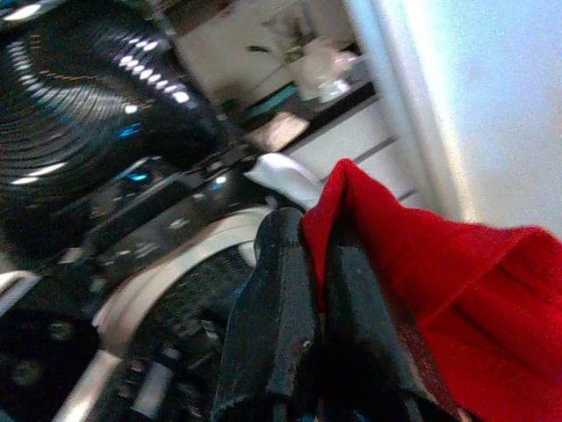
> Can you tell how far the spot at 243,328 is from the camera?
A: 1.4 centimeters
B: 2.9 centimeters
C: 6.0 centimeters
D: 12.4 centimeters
C
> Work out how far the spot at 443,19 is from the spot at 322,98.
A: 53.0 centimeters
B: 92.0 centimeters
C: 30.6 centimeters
B
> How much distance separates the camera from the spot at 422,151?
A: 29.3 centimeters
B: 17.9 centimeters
A
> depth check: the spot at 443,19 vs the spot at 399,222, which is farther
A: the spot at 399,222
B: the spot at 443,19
B
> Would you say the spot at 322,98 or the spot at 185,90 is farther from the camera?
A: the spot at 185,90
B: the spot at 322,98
B
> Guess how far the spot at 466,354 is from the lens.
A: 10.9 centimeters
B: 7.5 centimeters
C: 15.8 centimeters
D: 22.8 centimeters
B
